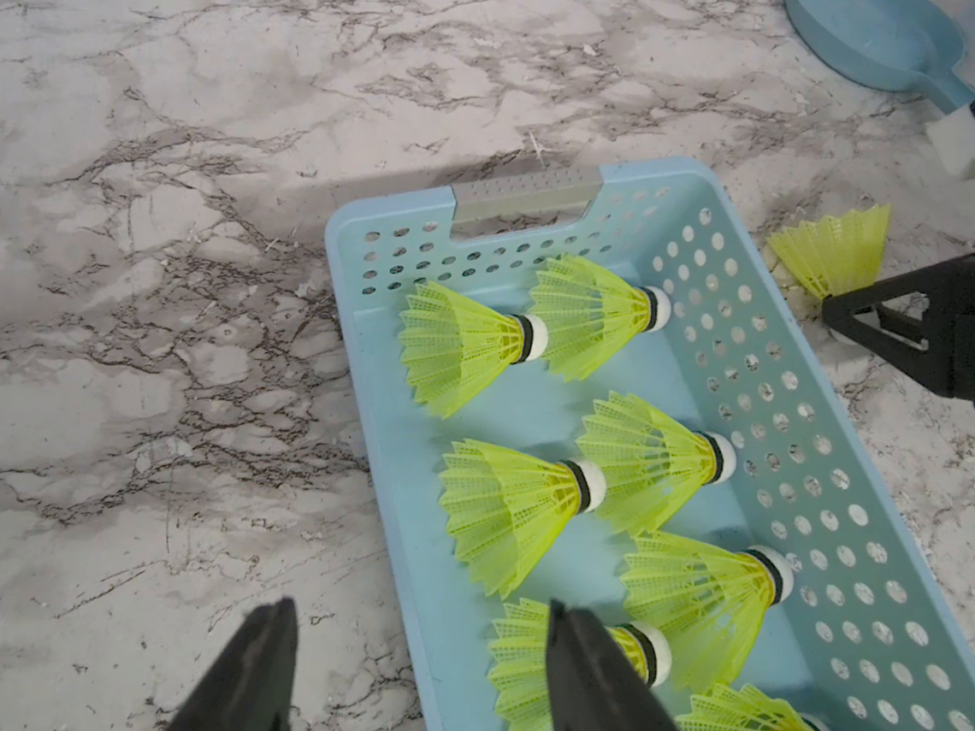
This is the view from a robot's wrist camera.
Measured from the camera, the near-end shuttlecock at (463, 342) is 292 millimeters away.
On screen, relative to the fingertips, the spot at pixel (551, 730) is lower.
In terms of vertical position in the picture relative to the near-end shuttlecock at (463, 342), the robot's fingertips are further down.
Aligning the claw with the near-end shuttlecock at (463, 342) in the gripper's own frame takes 24 millimeters to the right and 60 millimeters down.
